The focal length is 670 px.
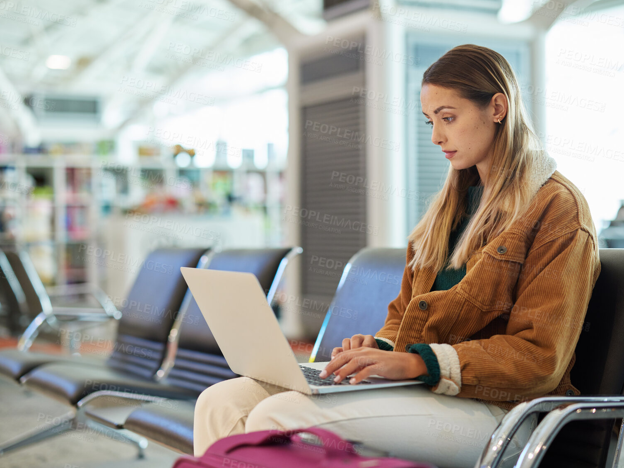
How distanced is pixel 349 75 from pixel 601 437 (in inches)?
132

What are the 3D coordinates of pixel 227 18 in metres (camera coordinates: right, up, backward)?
(-1.48, 3.80, -11.85)

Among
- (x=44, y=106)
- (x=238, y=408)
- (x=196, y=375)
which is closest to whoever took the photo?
(x=238, y=408)

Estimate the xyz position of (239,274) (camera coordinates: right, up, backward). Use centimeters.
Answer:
(-12, -7, -111)

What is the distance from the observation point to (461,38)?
4.14 m

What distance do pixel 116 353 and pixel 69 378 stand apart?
59 centimetres

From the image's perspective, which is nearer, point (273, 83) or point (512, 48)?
point (512, 48)

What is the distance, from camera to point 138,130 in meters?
14.9

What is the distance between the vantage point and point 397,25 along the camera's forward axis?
161 inches

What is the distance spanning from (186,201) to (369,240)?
131 inches

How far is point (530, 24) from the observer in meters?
4.10

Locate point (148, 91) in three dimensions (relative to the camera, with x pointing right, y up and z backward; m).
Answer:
(-3.47, 3.03, -14.34)

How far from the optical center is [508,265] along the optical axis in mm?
1223

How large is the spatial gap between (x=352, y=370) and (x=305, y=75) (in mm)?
3691

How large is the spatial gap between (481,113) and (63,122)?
10599 millimetres

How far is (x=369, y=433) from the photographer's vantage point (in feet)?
3.57

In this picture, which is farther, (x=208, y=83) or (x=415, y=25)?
(x=208, y=83)

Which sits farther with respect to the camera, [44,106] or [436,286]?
[44,106]

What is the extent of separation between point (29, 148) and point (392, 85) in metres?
5.98

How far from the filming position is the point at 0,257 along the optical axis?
393cm

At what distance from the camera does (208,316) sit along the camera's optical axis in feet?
4.41

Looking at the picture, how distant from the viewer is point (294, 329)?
15.3ft

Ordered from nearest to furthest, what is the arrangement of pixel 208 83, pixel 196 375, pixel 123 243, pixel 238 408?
pixel 238 408 → pixel 196 375 → pixel 123 243 → pixel 208 83
